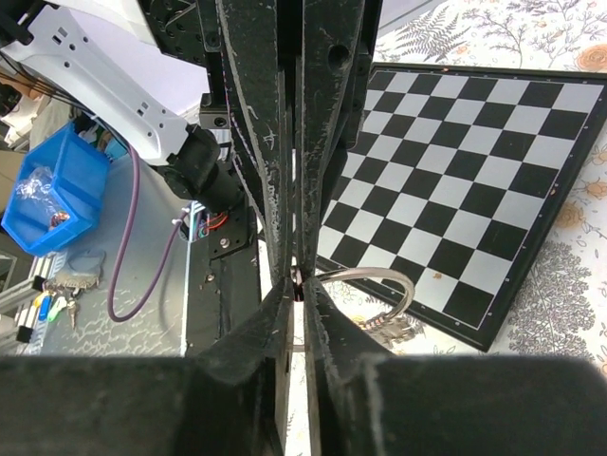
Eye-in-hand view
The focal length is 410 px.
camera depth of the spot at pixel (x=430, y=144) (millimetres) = 488
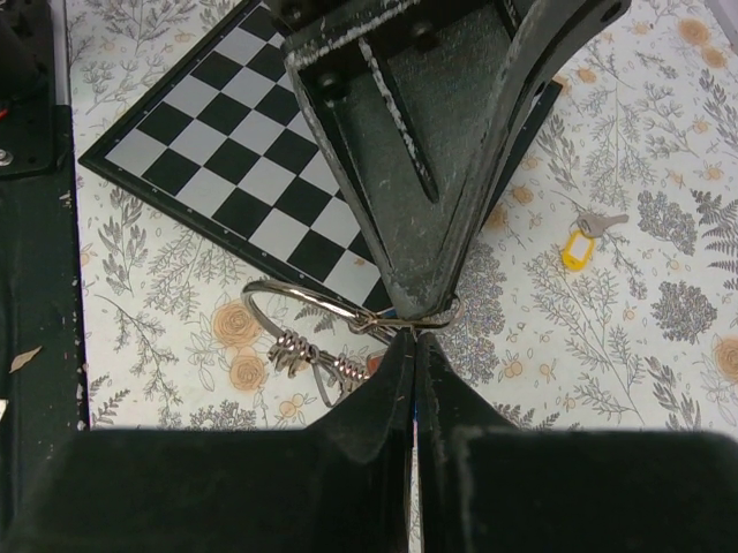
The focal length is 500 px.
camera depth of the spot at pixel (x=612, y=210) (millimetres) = 456
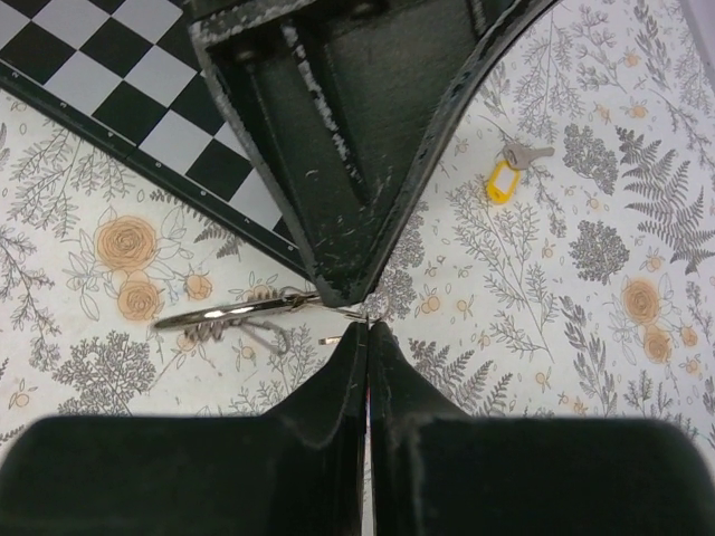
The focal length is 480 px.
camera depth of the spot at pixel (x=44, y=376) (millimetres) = 311
